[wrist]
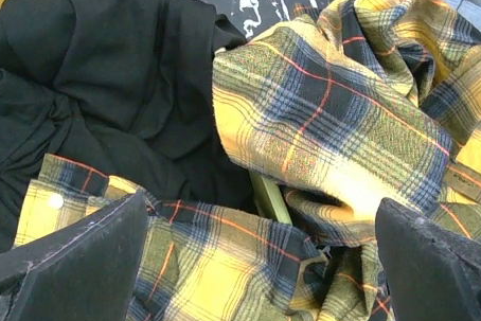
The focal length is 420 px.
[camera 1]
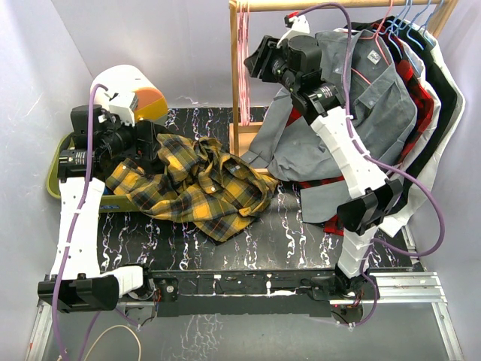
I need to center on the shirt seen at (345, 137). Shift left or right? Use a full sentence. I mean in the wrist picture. The shirt seen at (345, 137) lies to the gripper's right.
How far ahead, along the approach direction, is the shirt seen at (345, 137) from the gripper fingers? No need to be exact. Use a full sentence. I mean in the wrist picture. Looking down the gripper's axis, the fingertips are behind the shirt seen at (345, 137) by 7 cm.
